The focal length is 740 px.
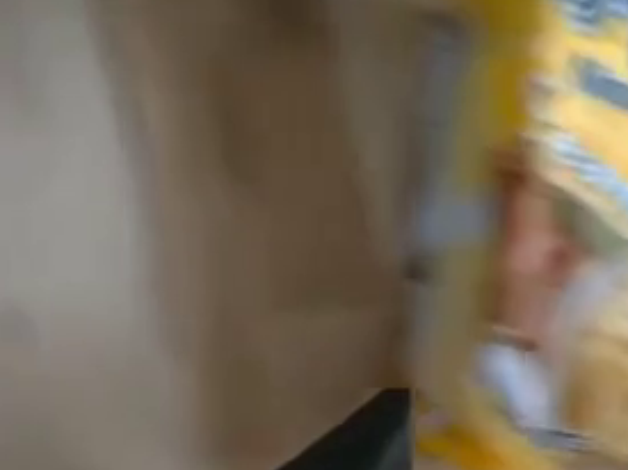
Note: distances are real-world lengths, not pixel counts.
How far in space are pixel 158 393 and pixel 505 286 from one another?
0.205 ft

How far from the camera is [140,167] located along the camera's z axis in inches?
5.54

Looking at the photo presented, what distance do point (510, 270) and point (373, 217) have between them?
34mm

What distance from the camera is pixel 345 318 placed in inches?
5.72

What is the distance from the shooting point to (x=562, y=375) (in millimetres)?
126

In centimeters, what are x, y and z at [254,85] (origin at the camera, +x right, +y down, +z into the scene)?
(-1.0, -2.9, 15.0)

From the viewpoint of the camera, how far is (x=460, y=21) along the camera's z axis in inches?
5.61

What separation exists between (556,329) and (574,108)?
1.64 inches

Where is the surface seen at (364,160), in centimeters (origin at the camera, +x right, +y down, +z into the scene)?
(1.1, -1.5, 15.3)

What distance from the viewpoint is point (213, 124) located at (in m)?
0.146

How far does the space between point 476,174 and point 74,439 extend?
0.265 feet

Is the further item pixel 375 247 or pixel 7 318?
pixel 375 247

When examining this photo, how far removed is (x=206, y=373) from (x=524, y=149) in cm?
6.9

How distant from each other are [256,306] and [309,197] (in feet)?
0.078

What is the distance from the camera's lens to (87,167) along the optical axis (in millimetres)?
138

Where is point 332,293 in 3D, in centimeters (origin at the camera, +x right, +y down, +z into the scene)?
(0.4, 1.1, 14.5)

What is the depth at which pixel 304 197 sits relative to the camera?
5.83 inches

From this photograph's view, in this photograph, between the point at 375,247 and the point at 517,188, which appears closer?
the point at 517,188

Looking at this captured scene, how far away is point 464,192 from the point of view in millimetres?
133

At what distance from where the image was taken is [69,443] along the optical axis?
128mm
